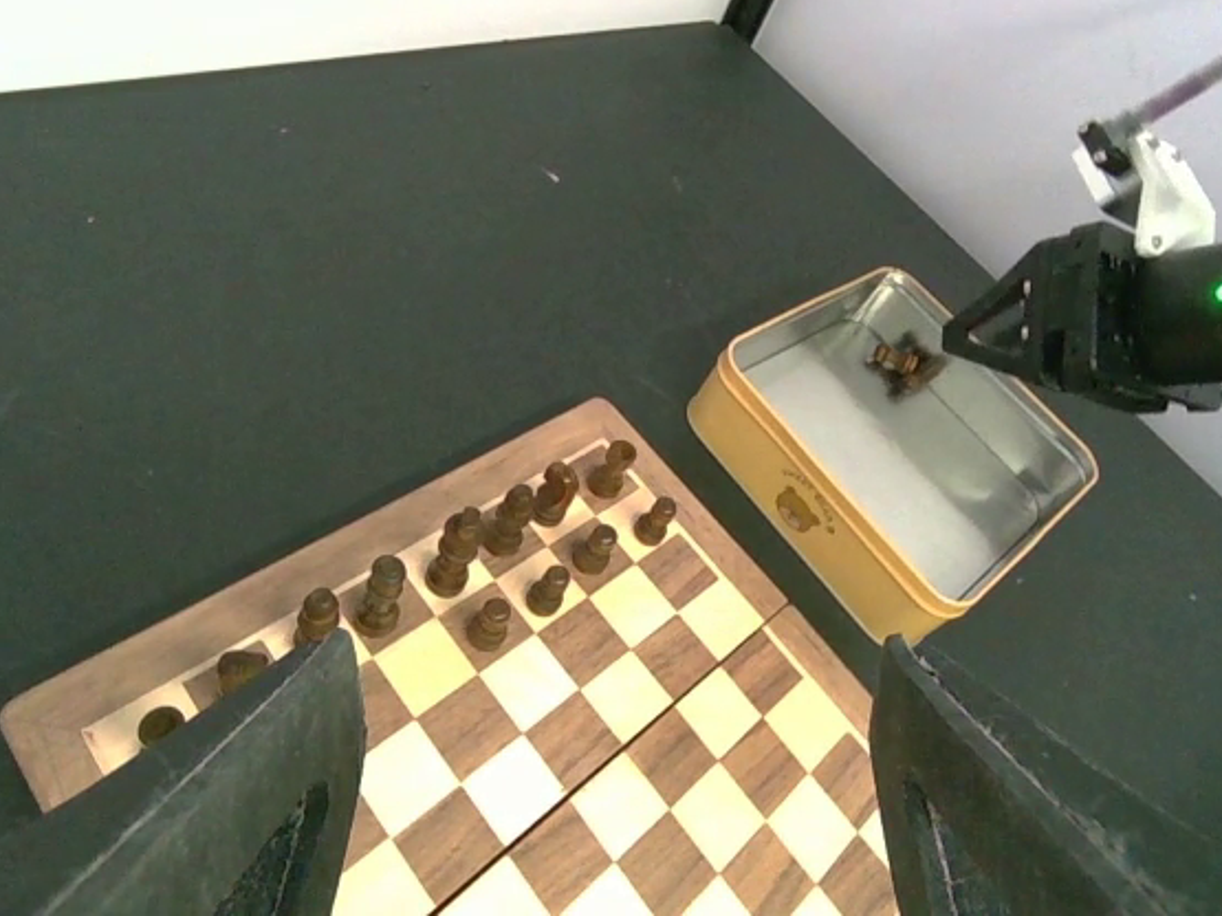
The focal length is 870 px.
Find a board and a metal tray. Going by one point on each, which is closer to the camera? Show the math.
Board: at (483, 738), depth ≈ 33.4 cm
Metal tray: at (961, 470), depth ≈ 54.8 cm
Depths: 33.4 < 54.8
Closer to the camera: board
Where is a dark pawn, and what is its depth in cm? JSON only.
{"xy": [604, 481], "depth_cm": 41.5}
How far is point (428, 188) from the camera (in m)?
0.554
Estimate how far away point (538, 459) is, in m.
0.423
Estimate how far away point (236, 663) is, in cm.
28.7
